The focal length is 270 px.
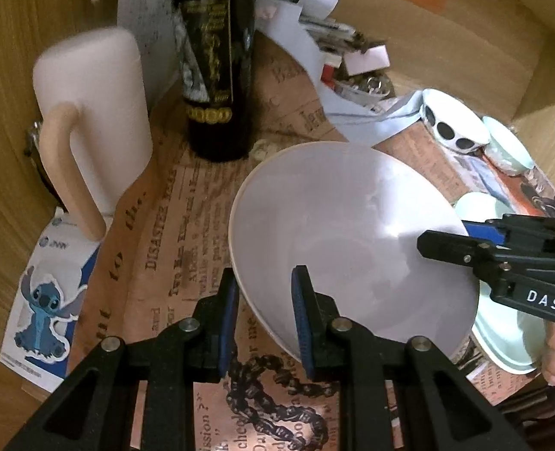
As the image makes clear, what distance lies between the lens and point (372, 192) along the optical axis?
0.172m

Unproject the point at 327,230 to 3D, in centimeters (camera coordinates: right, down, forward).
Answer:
(3.3, 0.3, 17.0)

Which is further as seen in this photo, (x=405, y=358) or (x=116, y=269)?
(x=116, y=269)

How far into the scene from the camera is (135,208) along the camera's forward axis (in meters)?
0.187

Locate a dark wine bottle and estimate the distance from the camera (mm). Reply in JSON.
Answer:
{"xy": [216, 58], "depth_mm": 174}

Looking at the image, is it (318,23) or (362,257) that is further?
(318,23)

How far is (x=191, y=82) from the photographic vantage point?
193 millimetres

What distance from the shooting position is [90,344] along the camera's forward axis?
4.60 inches

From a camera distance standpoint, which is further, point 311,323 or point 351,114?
point 351,114

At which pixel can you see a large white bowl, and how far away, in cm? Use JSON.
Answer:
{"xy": [354, 237], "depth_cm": 17.4}

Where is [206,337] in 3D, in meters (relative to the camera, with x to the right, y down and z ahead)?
(-0.022, 0.036, 0.076)

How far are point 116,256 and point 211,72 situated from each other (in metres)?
0.161

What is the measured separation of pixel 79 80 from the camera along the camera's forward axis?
0.098 metres

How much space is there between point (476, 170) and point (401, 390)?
1.384 ft

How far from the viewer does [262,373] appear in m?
0.144

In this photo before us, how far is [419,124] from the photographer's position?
1.232 feet

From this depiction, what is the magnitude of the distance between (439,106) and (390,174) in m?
0.310

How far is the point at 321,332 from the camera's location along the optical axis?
77 millimetres

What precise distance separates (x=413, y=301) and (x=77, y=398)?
17.7 cm

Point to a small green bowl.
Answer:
(507, 144)

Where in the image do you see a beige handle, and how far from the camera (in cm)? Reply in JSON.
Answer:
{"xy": [57, 152], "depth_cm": 9.5}
